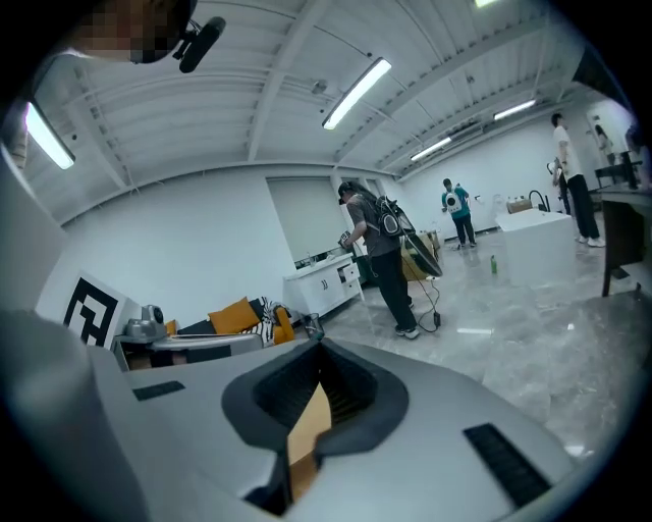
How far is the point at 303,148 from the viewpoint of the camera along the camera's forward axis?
8.067ft

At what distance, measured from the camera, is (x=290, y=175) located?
266.9 cm

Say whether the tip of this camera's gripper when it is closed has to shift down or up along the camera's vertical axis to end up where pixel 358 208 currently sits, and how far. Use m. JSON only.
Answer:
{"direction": "up", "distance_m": 0.529}

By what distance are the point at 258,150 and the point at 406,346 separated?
10.551ft

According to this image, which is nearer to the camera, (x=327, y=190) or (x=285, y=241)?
(x=285, y=241)

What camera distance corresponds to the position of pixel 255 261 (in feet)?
6.78

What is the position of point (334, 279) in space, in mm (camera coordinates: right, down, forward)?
(177, 231, 2159)

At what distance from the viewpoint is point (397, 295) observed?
1.22m

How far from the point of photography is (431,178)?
12.559 ft

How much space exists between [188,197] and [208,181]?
1.214ft

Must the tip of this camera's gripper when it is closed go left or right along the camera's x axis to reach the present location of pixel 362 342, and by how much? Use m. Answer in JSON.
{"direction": "right", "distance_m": 0.389}

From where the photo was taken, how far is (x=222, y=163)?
70.09 inches

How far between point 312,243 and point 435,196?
4245 mm

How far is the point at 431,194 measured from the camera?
4.01 metres

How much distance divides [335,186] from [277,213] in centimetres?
158.2

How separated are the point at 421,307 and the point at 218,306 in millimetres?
2434

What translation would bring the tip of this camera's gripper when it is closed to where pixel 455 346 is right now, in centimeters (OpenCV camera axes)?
(94.5, 52.6, 69.1)

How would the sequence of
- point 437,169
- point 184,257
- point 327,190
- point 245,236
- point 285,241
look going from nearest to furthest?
1. point 184,257
2. point 245,236
3. point 285,241
4. point 327,190
5. point 437,169

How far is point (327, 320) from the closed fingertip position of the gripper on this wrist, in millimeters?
2167

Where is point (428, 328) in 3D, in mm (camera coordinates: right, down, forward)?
(925, 568, 1125)

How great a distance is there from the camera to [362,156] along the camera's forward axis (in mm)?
3253

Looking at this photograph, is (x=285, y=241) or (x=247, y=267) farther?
(x=285, y=241)

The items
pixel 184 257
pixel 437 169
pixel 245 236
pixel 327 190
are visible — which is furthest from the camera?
pixel 437 169

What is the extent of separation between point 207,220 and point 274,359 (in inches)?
93.32

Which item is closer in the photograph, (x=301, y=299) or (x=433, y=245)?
(x=301, y=299)

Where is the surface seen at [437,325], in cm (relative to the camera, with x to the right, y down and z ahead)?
(96.4, 52.0, 105.7)

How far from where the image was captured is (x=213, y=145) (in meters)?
1.56
